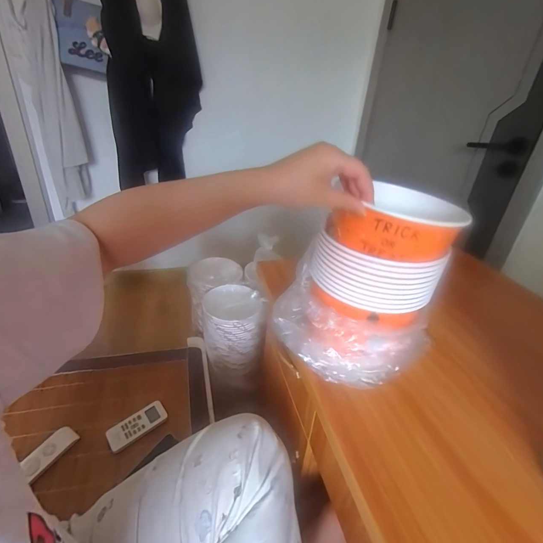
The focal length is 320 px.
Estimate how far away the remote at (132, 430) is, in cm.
74.3
